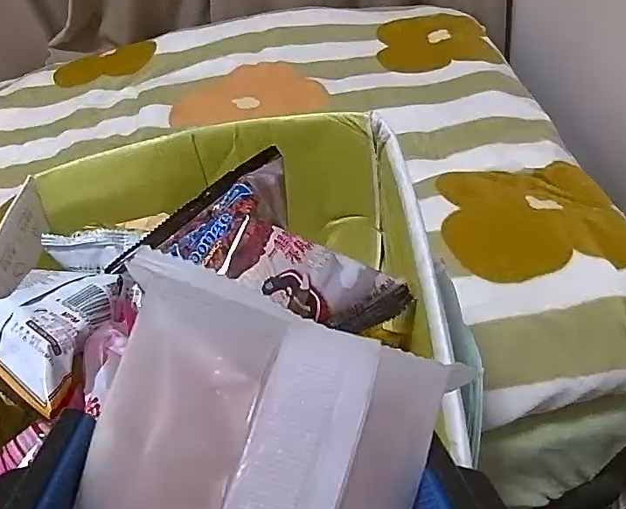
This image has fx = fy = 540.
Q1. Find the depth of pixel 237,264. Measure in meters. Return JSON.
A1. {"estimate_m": 0.233}

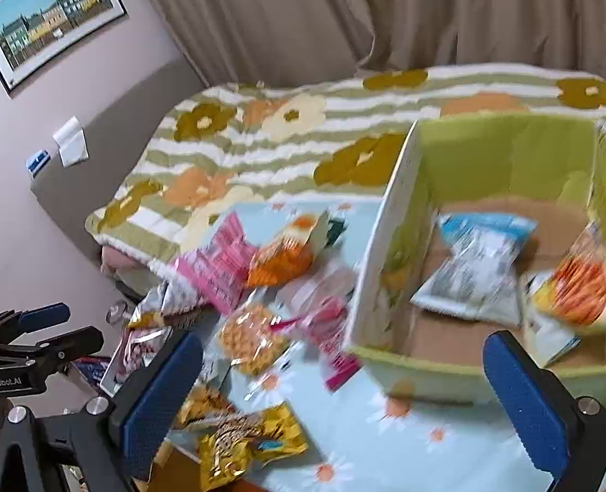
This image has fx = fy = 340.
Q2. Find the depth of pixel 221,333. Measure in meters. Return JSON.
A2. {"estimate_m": 0.414}

